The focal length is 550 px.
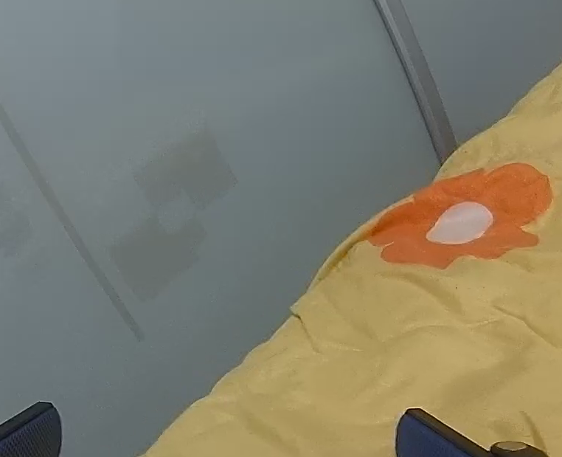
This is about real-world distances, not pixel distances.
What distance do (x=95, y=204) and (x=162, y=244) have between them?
7.2 cm

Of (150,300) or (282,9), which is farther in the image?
(282,9)

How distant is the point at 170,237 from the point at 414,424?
39.1 centimetres

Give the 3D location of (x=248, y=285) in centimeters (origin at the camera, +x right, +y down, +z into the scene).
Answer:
(-3.2, 5.6, 54.5)

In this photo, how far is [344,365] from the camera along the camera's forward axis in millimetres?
213

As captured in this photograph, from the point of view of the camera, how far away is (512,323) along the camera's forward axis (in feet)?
0.615

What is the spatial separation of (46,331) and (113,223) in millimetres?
110

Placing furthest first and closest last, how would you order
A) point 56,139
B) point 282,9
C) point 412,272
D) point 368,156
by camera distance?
point 368,156, point 282,9, point 56,139, point 412,272

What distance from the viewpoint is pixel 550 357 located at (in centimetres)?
16.7

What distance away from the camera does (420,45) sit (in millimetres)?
674

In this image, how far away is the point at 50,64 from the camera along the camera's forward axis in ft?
1.385

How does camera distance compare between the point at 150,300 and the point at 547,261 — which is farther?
the point at 150,300

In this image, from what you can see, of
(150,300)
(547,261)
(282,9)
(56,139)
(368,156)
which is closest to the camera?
(547,261)

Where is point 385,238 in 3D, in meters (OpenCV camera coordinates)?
(0.053, 0.005, 0.277)

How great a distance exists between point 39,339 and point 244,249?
21.3 centimetres

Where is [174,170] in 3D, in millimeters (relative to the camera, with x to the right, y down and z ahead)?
(-96, -53, 493)

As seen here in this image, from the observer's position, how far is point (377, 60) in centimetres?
62.9

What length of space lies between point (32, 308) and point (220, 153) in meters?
0.223

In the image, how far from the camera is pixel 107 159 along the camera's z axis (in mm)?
457

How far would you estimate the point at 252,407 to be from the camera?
22.0 centimetres

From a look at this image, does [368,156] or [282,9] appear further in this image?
[368,156]

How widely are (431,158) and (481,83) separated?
17.8 centimetres

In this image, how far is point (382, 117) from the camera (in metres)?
0.636
